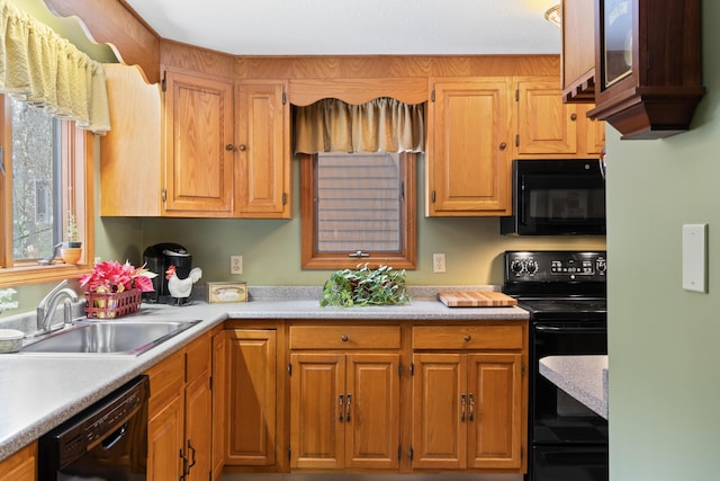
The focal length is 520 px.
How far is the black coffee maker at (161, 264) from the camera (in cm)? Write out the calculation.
Edges: (167, 242), (167, 303)
Actual size ≈ 34.5 cm
Size in the image = 303 - 242 = 61 px
Distance = focal length * actual size / size in the image = 520 * 34.5 / 61 = 294.1 cm
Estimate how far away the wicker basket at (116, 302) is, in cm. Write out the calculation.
Edges: (85, 306), (141, 302)
Actual size ≈ 25.8 cm
Size in the image = sqrt((141 - 85)^2 + (306 - 302)^2) = 56 px
Distance = focal length * actual size / size in the image = 520 * 25.8 / 56 = 239.6 cm
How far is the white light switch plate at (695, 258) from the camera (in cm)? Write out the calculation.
Edges: (695, 223), (695, 292)
Actual size ≈ 10.1 cm
Size in the image = 292 - 223 = 69 px
Distance = focal length * actual size / size in the image = 520 * 10.1 / 69 = 76.1 cm
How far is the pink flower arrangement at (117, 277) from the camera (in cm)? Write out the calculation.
Edges: (79, 277), (155, 277)
Actual size ≈ 35.6 cm
Size in the image = 155 - 79 = 76 px
Distance = focal length * actual size / size in the image = 520 * 35.6 / 76 = 243.6 cm
